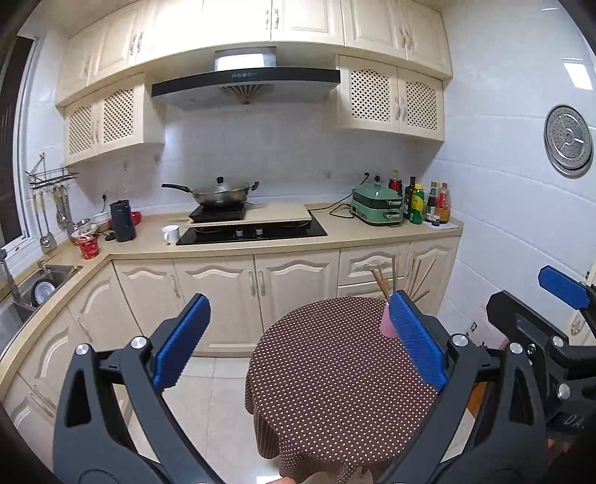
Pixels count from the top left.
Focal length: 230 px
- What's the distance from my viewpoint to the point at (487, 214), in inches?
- 37.1 in
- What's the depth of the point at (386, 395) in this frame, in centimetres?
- 39.4 cm
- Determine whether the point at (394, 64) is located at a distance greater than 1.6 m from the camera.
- nope
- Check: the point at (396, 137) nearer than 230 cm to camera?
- yep
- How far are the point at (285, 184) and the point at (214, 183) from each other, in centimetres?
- 47.0 cm
